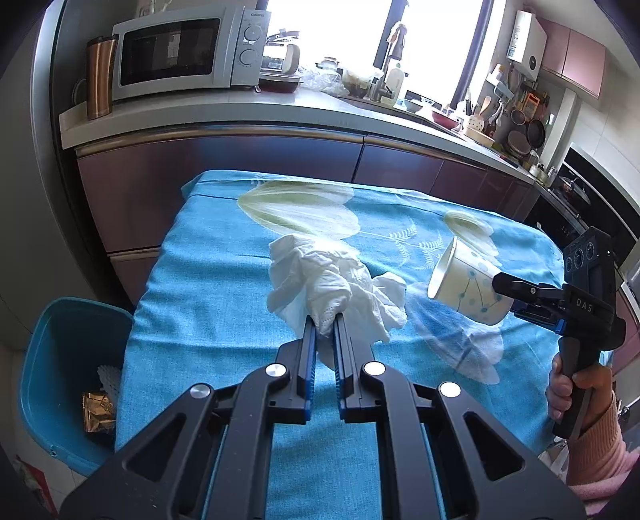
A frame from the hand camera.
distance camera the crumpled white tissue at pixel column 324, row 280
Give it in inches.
4.7in
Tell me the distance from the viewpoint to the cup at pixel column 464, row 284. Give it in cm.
18.5cm
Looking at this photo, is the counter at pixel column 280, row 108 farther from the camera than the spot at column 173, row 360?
yes
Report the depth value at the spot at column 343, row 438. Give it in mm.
134mm
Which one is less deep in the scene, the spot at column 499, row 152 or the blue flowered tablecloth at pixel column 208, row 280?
the blue flowered tablecloth at pixel column 208, row 280
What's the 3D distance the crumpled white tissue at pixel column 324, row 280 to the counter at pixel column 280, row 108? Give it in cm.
46.9cm
